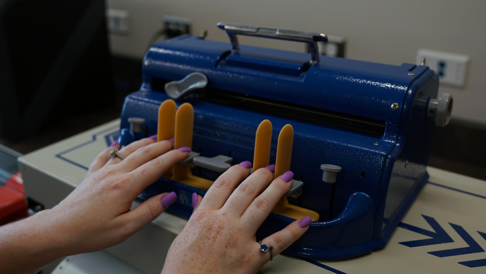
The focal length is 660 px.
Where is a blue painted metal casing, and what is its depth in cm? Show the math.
Position in the image: (315, 142)
Edges: (143, 71), (427, 176)
Span in the image = √((427 - 143)² + (176 - 71)²) = 303 px
Physical span ≈ 33.5 cm
Distance from the camera = focal length × physical span / span in the image = 660 × 33.5 / 303 = 73.0 cm
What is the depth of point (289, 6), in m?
1.193
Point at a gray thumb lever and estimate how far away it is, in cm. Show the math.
Position in the image: (185, 85)
Edges: (165, 92), (206, 77)
Span in the image = √((206 - 165)² + (92 - 77)²) = 44 px
Physical span ≈ 5.3 cm
Distance from the camera = focal length × physical span / span in the image = 660 × 5.3 / 44 = 79.5 cm
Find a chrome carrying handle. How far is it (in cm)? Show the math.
Position in the image: (274, 35)
Edges: (216, 25), (326, 41)
Span in the image = √((326 - 216)² + (41 - 25)²) = 111 px
Physical span ≈ 12.8 cm
Distance from the camera = focal length × physical span / span in the image = 660 × 12.8 / 111 = 76.1 cm
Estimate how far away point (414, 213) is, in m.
0.778
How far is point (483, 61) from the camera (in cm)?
100.9
